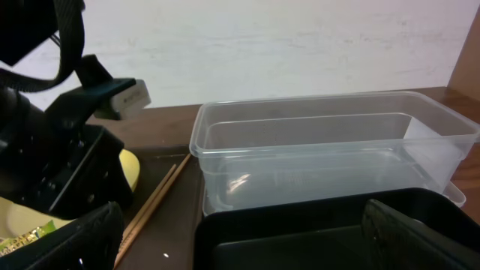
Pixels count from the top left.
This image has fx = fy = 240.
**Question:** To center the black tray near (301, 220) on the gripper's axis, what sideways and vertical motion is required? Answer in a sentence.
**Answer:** You'd move 2.7in to the right and 4.9in down.

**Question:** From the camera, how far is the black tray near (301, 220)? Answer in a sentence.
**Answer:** Its depth is about 10.3in.

